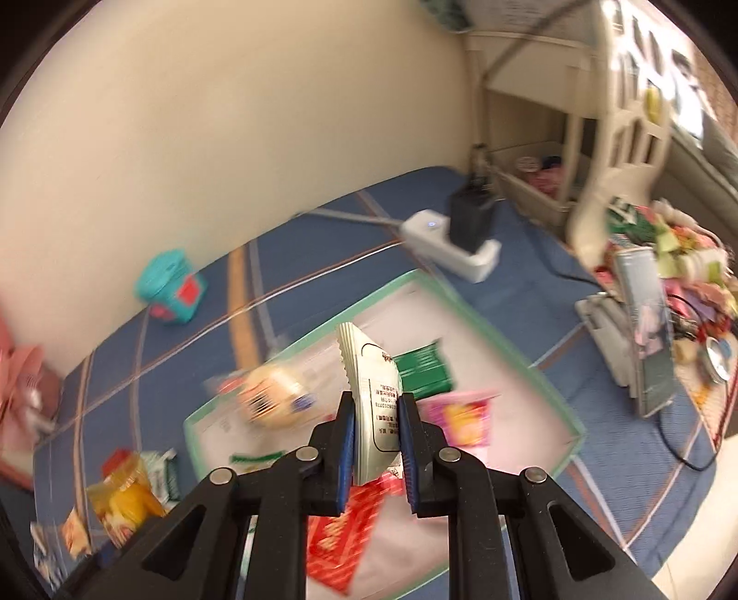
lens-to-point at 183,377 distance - 30 cm
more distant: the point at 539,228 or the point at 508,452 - the point at 539,228
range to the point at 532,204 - 40 cm
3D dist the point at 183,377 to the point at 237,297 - 13 cm
